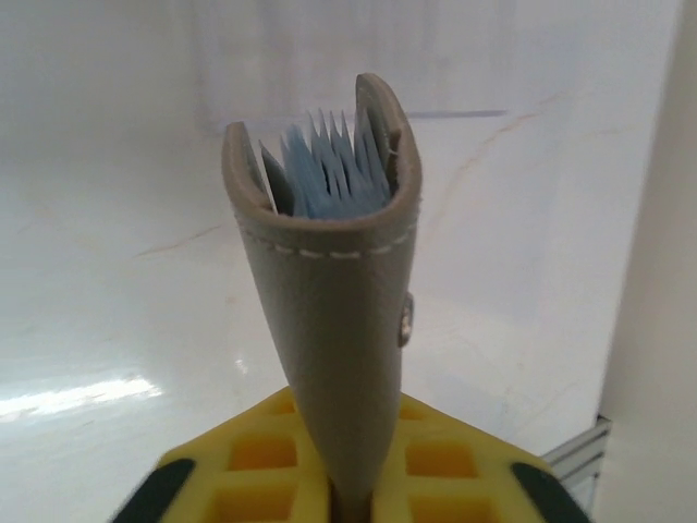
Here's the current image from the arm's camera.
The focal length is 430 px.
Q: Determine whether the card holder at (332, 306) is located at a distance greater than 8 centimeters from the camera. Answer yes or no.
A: No.
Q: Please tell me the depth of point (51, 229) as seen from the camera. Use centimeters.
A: Roughly 15.4 centimeters.
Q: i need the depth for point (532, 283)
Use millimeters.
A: Roughly 355 millimeters.
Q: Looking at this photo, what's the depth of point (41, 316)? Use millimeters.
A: Roughly 157 millimeters.
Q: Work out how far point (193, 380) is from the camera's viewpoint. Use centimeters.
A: Roughly 19.7 centimeters.
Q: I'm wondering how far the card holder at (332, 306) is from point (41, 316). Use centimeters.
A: Roughly 15.8 centimeters.
